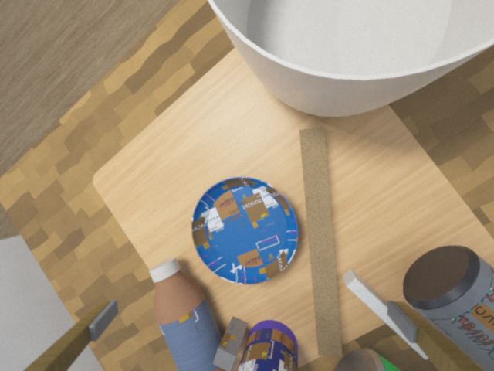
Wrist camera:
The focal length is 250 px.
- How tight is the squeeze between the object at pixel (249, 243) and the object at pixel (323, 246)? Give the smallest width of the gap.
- 12 mm
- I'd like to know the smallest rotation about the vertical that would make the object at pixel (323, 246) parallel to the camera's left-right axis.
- 84°
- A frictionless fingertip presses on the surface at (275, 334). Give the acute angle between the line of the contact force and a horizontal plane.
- 0°
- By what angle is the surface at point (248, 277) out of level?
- 58°
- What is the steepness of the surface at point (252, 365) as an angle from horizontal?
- 90°
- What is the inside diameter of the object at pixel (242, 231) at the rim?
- 109 mm
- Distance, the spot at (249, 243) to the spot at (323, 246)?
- 77 mm
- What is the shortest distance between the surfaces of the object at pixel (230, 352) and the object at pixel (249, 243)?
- 50 mm
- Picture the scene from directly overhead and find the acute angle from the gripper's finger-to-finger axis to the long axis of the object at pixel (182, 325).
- 66°
